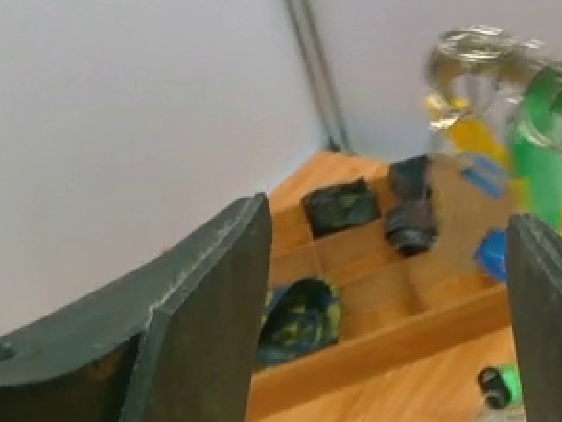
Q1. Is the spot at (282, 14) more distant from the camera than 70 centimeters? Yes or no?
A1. yes

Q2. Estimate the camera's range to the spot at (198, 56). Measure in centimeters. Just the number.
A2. 93.7

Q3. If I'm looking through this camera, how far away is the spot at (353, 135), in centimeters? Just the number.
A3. 111.8

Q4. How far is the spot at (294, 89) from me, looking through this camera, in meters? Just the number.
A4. 1.067

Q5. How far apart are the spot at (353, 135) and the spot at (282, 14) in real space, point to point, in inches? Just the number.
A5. 8.4

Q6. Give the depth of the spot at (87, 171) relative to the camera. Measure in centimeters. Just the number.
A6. 86.0

